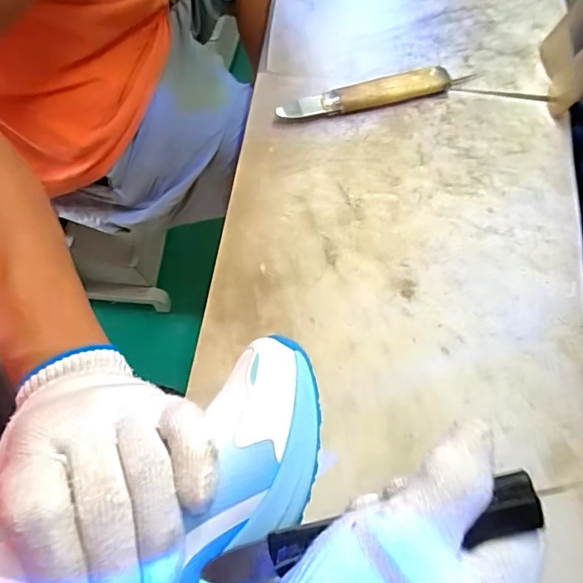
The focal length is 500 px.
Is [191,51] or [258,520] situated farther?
[191,51]

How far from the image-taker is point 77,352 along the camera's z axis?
1.044 ft

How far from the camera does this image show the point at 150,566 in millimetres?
224

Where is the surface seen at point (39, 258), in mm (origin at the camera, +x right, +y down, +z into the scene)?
(-170, -22, 334)

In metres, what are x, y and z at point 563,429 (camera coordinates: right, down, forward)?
(0.196, 0.100, 0.357)

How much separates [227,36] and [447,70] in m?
0.970

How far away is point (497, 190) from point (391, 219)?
9.9cm

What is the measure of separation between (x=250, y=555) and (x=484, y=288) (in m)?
0.264

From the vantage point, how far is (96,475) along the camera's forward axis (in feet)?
0.737

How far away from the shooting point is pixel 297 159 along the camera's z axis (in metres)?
0.445

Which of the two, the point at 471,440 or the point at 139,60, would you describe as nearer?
the point at 471,440

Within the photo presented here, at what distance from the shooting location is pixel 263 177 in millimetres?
443

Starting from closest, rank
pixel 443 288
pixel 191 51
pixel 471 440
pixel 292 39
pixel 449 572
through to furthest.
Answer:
pixel 449 572
pixel 471 440
pixel 443 288
pixel 292 39
pixel 191 51

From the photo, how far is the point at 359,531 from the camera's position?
218 mm

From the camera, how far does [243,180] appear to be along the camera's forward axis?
0.445 meters

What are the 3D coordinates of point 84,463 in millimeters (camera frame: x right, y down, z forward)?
(-95, 79, 227)

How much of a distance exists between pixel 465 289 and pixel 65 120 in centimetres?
48.8

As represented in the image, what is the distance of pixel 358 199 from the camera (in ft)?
1.413

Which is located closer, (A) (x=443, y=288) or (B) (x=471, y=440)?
(B) (x=471, y=440)

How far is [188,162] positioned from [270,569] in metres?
0.540

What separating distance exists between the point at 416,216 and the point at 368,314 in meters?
0.100

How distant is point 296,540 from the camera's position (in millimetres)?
246

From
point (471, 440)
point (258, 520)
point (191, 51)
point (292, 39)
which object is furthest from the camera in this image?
point (191, 51)
